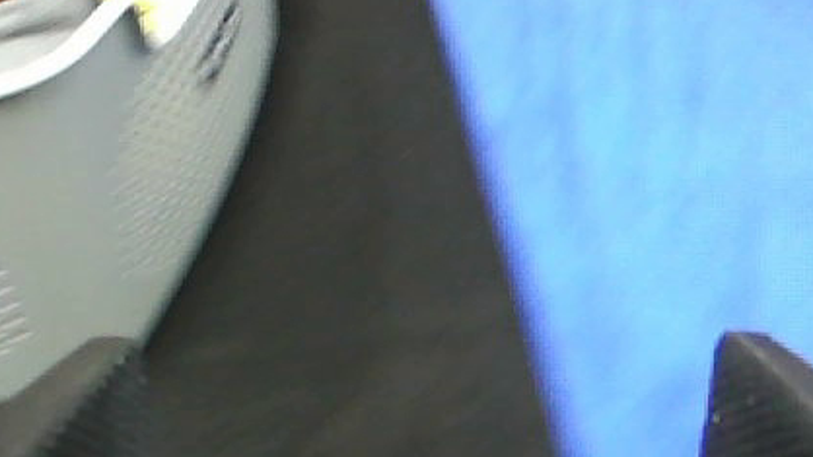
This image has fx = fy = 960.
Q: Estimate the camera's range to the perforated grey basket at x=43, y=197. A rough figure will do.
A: 13 inches
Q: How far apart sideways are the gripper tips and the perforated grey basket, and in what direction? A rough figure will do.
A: 5 inches to the left
